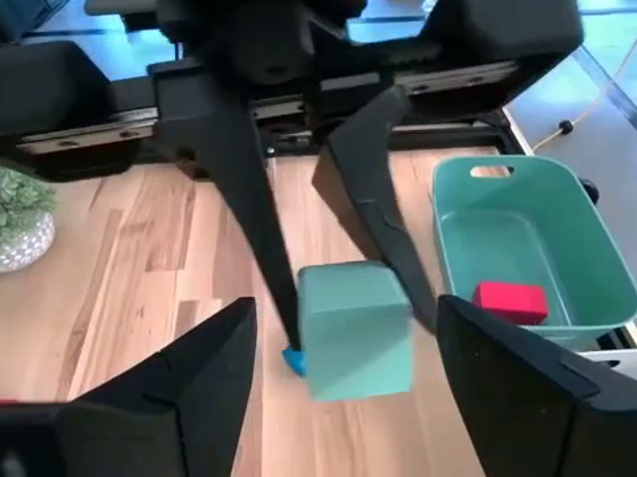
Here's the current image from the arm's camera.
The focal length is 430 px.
<question>Robot: what's my move to the teal block located at <353, 302> in my own frame, on all axes (centimetres)? Count right and up and forward as positive.</question>
<answer>[0.1, 0.1, 0.4]</answer>
<question>Would the red block located at <516, 302> remain out ahead of the end effector after it moves 40 centimeters forward?</question>
<answer>No</answer>
<question>L/R offset to the red block located at <516, 302> from the tips (centimetres)? Positive means right.</question>
<answer>17.9</answer>
